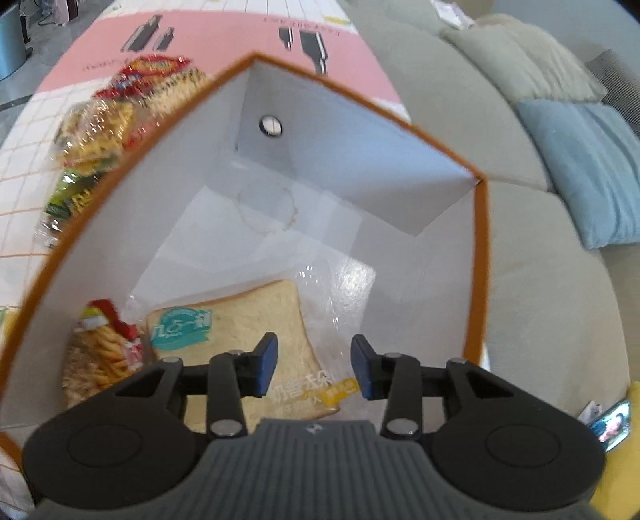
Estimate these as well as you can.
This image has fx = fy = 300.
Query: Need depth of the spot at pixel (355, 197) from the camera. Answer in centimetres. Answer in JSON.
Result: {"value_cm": 29}
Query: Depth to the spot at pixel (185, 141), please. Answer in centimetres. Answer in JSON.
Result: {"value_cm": 17}
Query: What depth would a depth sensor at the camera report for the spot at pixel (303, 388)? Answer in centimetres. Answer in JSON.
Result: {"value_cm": 18}
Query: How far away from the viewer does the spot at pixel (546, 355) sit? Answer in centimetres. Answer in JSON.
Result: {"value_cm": 32}
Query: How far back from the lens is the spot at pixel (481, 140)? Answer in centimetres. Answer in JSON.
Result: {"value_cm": 47}
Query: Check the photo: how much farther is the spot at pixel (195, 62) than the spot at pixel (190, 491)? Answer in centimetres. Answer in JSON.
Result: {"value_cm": 29}
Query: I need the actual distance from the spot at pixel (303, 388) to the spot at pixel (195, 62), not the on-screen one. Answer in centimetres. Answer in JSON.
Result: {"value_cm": 43}
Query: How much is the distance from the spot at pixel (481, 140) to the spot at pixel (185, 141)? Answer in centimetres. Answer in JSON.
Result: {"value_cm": 52}
